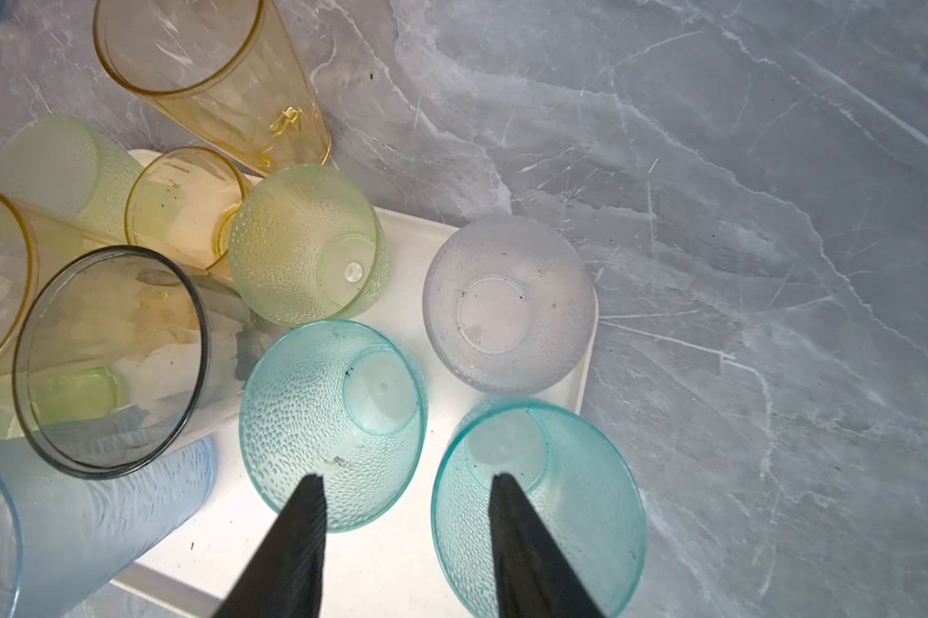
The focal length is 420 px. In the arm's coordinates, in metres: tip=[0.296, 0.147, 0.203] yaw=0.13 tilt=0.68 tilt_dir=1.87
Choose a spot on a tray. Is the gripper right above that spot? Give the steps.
Tray: at (385, 596)
Where the gripper would land: (448, 399)
Offset right in the image ≈ -0.042 m
Offset up in the image ≈ -0.112 m
Image right, in the arm's axes = (cos(yaw), sin(yaw)) = (cos(0.13), sin(0.13)) = (0.992, 0.130)
Image up, in the arm's axes = (-sin(yaw), cos(yaw)) = (-0.130, 0.992)
Move = offset right × image right + offset up × image up = -0.042 × (0.992, 0.130) + (-0.112) × (-0.130, 0.992) = (-0.027, -0.117) m
Goal = tip + move = (0.296, 0.147) + (-0.027, -0.117) = (0.269, 0.030) m
Distance to move = √((-0.027)² + (-0.117)²) = 0.120 m
Lined up (within 0.02 m)? 0.120 ≥ 0.02, so no
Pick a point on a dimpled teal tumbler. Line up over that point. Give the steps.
Dimpled teal tumbler: at (607, 541)
Where the gripper would land: (448, 399)
Offset right in the image ≈ 0.064 m
Offset up in the image ≈ -0.037 m
Image right, in the arm's axes = (cos(yaw), sin(yaw)) = (cos(0.13), sin(0.13)) = (0.992, 0.130)
Image up, in the arm's axes = (-sin(yaw), cos(yaw)) = (-0.130, 0.992)
Move = offset right × image right + offset up × image up = 0.064 × (0.992, 0.130) + (-0.037) × (-0.130, 0.992) = (0.068, -0.028) m
Goal = tip + move = (0.296, 0.147) + (0.068, -0.028) = (0.364, 0.119) m
Distance to move = √(0.068² + (-0.028)²) = 0.074 m
Lined up to begin with (within 0.02 m)? 0.074 ≥ 0.02, so no
